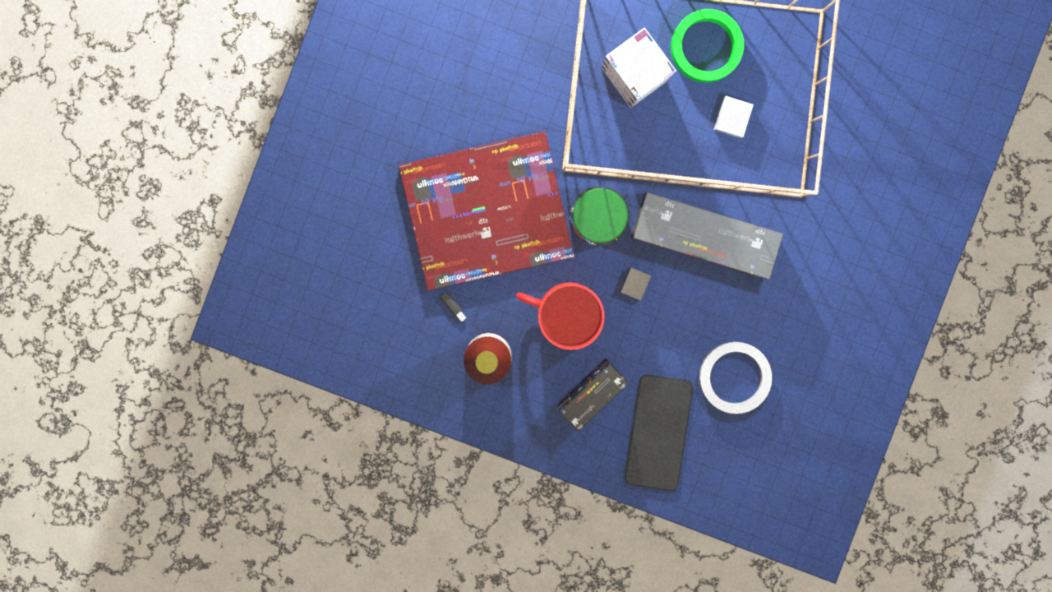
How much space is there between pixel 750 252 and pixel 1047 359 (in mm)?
912

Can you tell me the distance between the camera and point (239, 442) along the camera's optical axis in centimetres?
391.6

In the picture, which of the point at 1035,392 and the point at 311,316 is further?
the point at 1035,392

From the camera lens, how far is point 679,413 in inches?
129.96

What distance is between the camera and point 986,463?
3.918 m

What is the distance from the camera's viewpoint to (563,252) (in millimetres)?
3282

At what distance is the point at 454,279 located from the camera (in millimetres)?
3283

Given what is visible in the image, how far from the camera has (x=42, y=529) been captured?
3.919m

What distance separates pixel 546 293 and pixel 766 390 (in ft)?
1.129

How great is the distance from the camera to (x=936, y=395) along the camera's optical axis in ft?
12.845

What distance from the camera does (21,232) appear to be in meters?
3.908

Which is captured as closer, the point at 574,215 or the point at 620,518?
the point at 574,215

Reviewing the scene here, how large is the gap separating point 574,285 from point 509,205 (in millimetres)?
169

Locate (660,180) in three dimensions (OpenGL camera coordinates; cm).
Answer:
(19.3, 16.6, -329.6)

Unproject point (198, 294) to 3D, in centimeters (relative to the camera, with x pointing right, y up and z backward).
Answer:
(-55.8, 0.2, -391.1)

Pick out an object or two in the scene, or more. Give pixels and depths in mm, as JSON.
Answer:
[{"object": "phone", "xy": [658, 432], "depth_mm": 3302}, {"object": "plug", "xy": [452, 306], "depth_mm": 3295}]

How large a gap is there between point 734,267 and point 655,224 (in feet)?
0.414

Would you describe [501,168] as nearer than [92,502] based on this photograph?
Yes
